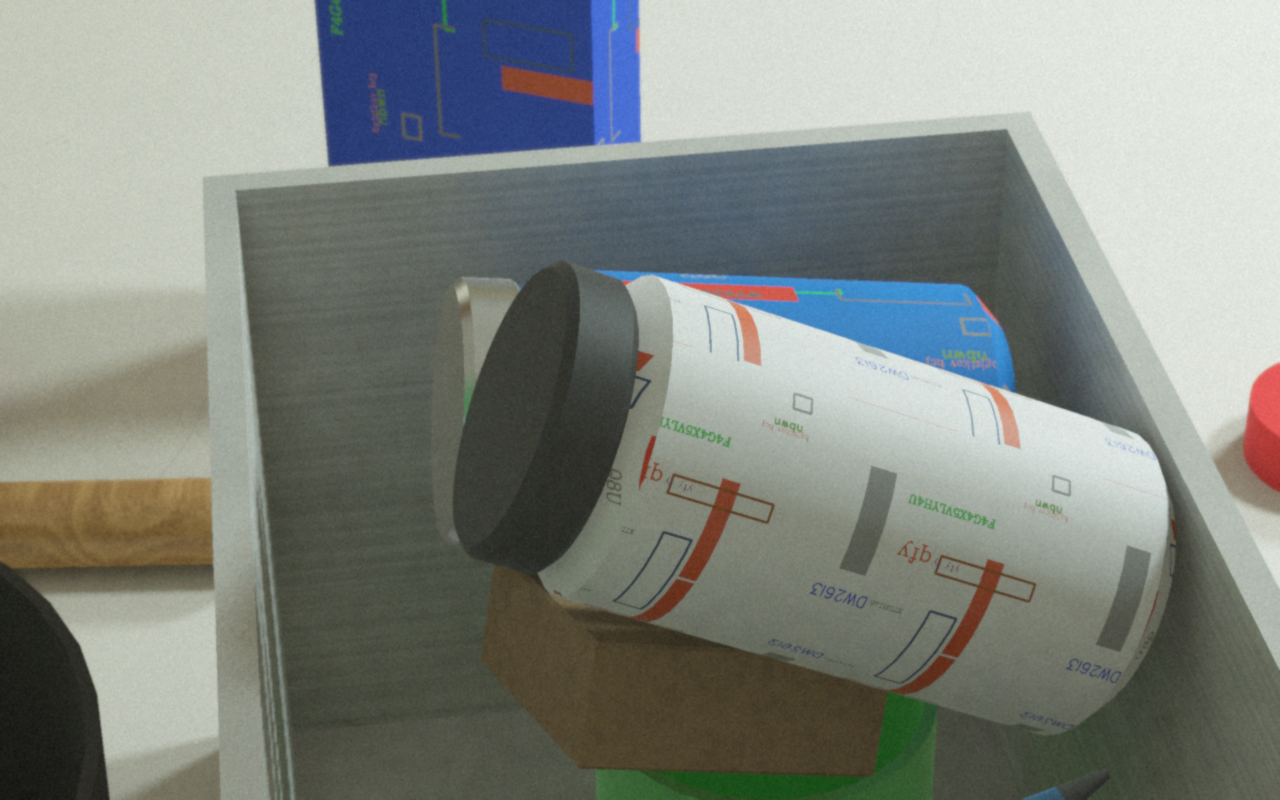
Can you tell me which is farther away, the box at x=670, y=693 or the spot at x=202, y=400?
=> spot at x=202, y=400
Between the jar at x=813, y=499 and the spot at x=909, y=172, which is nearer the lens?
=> jar at x=813, y=499
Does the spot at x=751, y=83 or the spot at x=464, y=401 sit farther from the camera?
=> spot at x=751, y=83
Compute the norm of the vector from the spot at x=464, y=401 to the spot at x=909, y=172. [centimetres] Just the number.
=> 14.7
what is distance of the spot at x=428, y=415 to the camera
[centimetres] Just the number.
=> 71.8
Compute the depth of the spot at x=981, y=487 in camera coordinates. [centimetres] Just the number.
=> 55.6
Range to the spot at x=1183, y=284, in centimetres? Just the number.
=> 95.4
